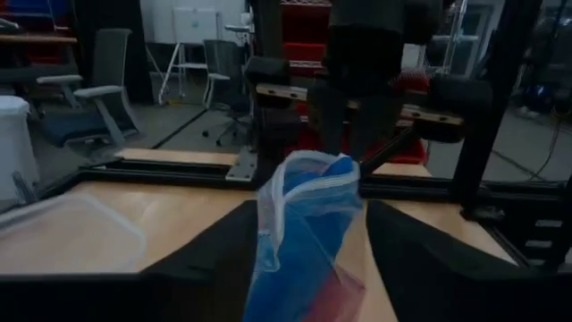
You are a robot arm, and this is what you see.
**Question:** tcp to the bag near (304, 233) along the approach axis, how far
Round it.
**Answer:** Around 0.01 meters to go.

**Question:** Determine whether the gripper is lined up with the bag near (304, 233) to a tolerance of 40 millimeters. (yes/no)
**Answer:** Yes

